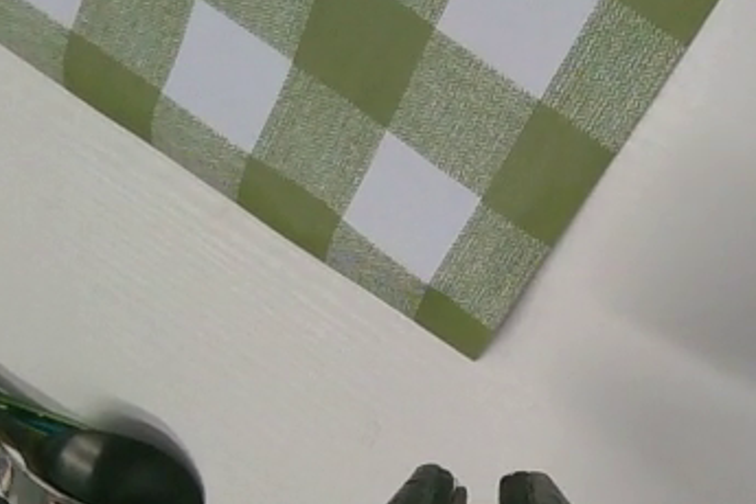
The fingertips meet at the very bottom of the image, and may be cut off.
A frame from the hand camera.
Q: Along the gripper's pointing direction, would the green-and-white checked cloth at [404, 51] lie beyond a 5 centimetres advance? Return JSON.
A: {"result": true}
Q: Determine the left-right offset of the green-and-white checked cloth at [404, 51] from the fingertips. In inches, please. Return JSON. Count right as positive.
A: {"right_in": -0.6}
